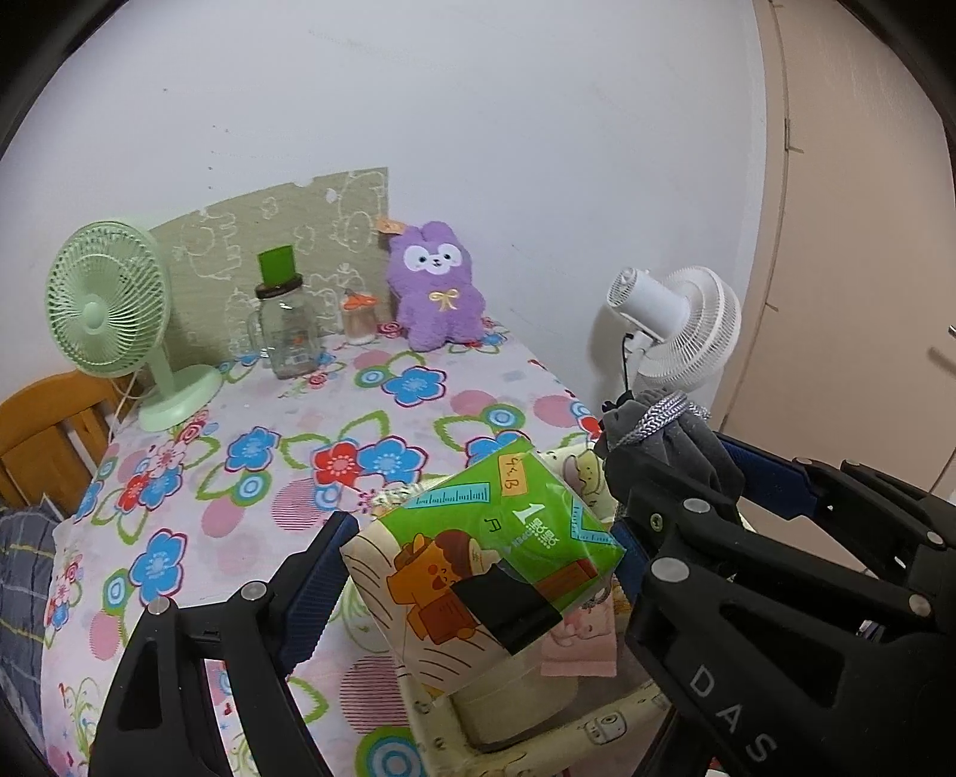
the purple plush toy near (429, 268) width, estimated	12.0 cm
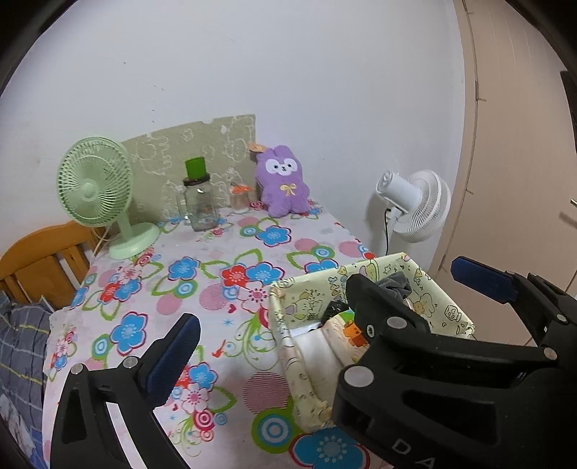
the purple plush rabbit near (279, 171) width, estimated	11.8 cm
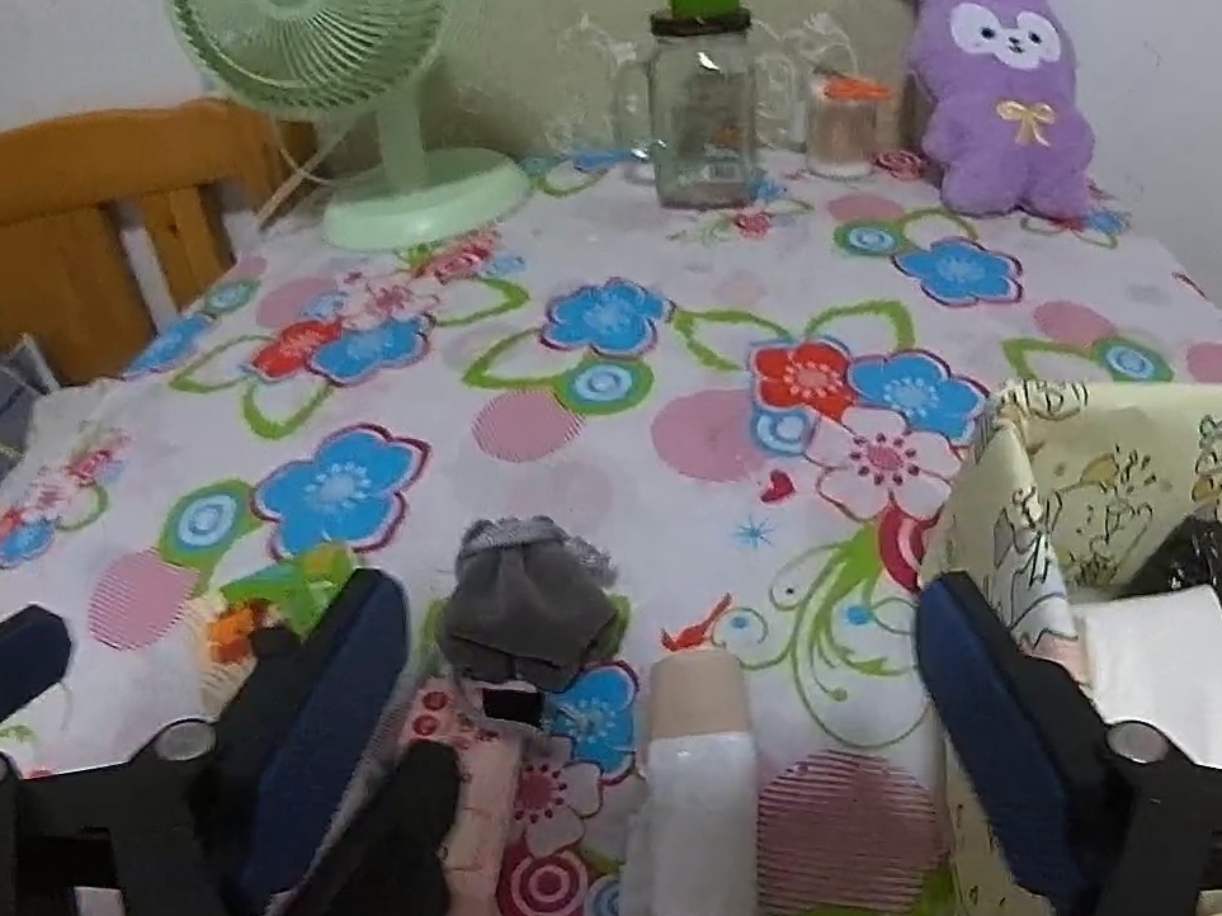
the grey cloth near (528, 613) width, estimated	5.3 cm
